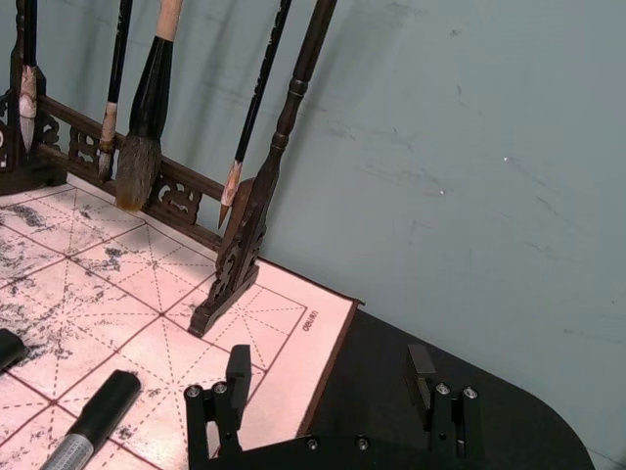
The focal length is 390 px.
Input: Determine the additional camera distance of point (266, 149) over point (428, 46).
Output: 7.1 centimetres
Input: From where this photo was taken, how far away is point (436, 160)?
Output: 37.8 centimetres
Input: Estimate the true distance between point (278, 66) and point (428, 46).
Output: 14.5 centimetres
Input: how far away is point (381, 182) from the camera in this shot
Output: 40.0 centimetres
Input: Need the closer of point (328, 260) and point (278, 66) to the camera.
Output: point (278, 66)
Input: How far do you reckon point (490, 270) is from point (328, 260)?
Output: 17.3 centimetres
